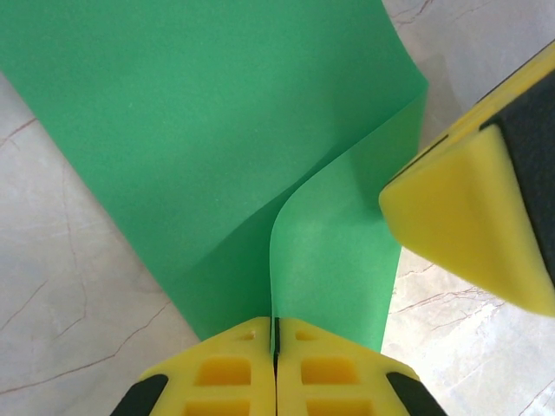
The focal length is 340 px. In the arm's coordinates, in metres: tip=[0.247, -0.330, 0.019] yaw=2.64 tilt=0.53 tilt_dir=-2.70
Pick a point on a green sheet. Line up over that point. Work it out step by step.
Green sheet: pixel (201, 114)
Spot straight below the gripper: (271, 333)
Gap right in the picture: about -0.019 m
Gap up in the picture: about 0.059 m
Picture right, in the arm's axes = (cos(yaw), sin(yaw)) = (cos(2.64), sin(2.64)) = (-0.877, 0.481)
Picture up, in the arm's axes = (-sin(yaw), cos(yaw)) = (-0.481, -0.877)
Move = gap right * picture right + gap up * picture up = -0.019 * (-0.877, 0.481) + 0.059 * (-0.481, -0.877) = (-0.012, -0.061) m
Target = tip + move = (0.247, -0.330) + (-0.012, -0.061) = (0.235, -0.391) m
Length of the move = sqrt((-0.012)^2 + (-0.061)^2) = 0.062 m
Lined up before moving (within 0.02 m)? 0.062 >= 0.02, so no
